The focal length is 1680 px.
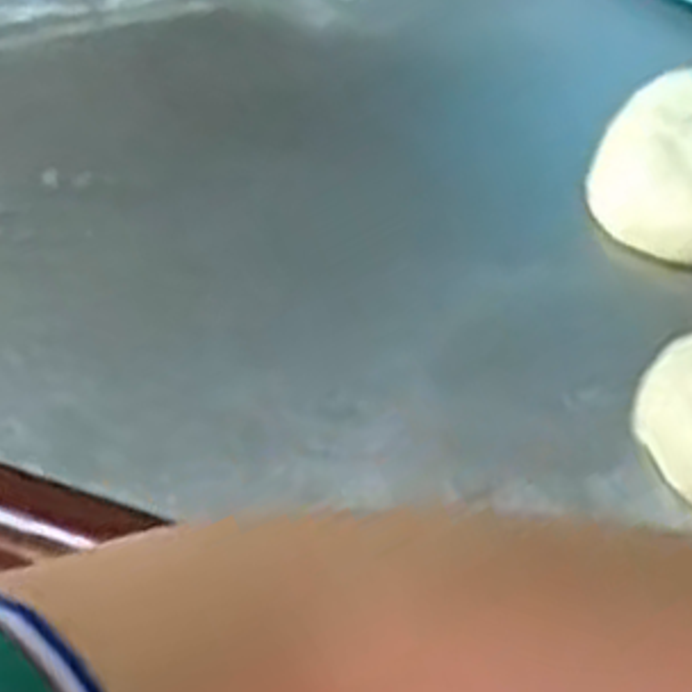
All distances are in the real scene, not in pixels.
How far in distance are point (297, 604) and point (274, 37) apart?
468 mm

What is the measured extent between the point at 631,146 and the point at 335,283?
5.04 inches

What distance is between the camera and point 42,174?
699 millimetres

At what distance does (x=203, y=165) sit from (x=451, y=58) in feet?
0.38

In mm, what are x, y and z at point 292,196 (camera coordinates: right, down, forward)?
(-21, -61, 698)

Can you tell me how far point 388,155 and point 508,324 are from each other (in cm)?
10.0

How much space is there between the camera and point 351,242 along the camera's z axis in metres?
0.68

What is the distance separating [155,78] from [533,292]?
19.2 cm

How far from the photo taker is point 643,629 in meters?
0.35

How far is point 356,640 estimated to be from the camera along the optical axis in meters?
0.32

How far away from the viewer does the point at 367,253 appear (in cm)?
68.0

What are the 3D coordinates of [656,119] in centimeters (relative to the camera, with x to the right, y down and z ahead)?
(11.8, -8.6, 63.7)

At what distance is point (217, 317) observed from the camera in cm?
66.7

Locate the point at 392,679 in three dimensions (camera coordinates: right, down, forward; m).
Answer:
(0.009, 0.064, 0.319)

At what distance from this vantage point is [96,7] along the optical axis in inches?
29.19

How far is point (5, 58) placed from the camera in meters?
0.74

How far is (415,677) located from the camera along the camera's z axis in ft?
1.06
